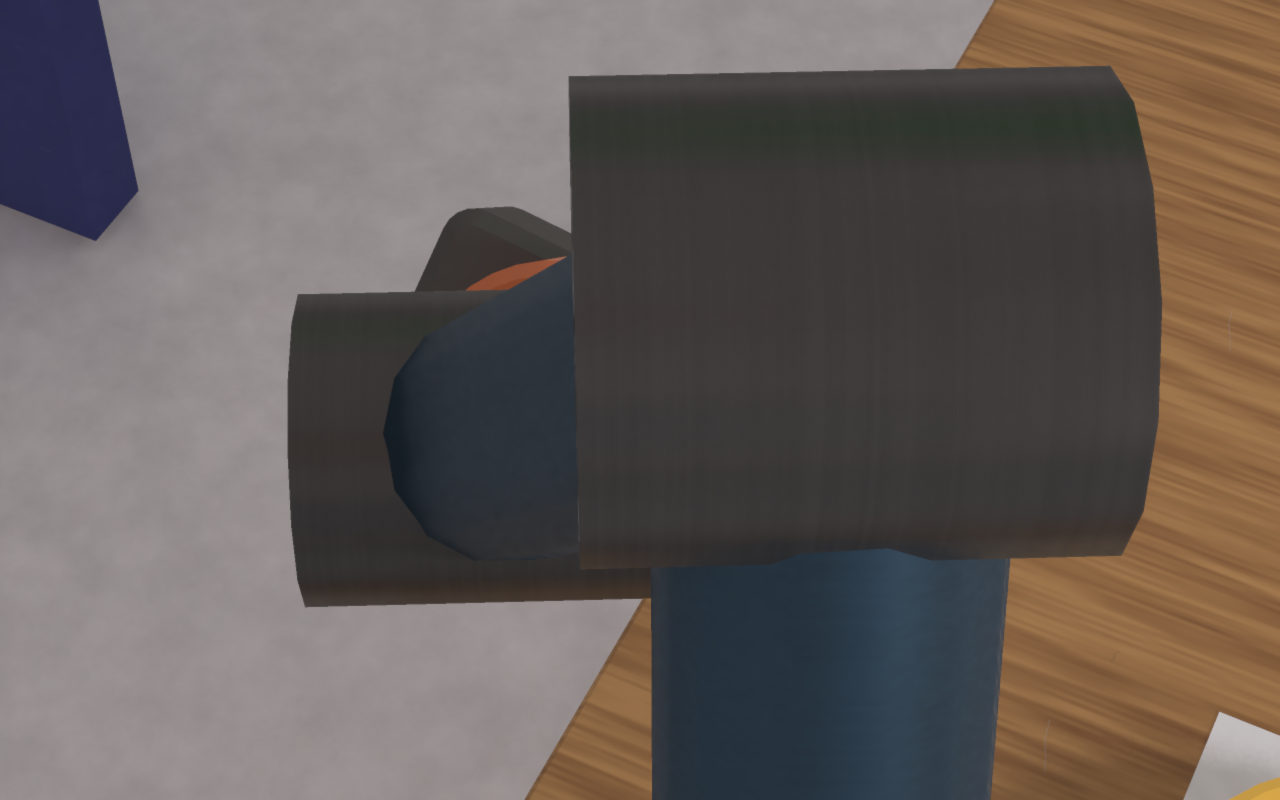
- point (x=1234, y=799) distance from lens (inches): 28.0
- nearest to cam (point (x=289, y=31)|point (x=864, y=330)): point (x=864, y=330)
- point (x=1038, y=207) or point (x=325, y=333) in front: point (x=1038, y=207)
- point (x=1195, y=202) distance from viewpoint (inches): 35.9
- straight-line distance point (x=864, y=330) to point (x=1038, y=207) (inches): 0.9
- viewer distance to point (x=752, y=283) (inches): 10.4
